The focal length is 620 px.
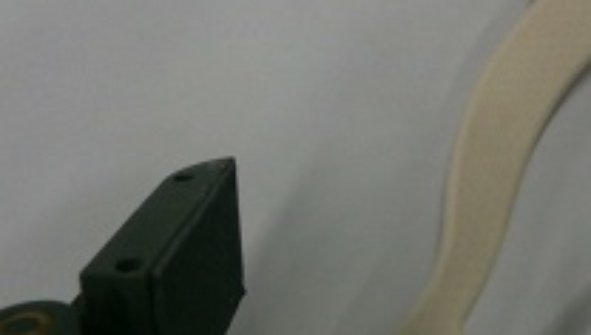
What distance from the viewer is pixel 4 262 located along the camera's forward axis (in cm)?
13.2

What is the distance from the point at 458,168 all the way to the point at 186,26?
0.070m

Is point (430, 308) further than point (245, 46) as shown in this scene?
No

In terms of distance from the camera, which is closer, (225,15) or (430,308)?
(430,308)

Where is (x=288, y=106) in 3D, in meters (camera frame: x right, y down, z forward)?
(-0.001, -0.014, 0.141)

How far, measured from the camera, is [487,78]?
136 mm

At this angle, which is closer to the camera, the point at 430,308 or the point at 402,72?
the point at 430,308

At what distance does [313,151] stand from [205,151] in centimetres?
2.3

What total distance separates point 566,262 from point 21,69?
0.128 m

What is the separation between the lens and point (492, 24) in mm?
146

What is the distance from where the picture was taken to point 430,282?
0.126m

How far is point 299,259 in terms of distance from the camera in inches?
5.22

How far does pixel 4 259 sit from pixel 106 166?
2.7 cm

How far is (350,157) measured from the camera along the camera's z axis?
0.453ft

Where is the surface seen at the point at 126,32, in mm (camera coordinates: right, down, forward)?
(-37, -31, 145)

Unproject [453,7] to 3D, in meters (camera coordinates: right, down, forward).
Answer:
(0.039, -0.039, 0.147)

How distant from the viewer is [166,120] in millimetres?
140

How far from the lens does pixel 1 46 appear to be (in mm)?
143

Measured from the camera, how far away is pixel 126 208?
0.443ft
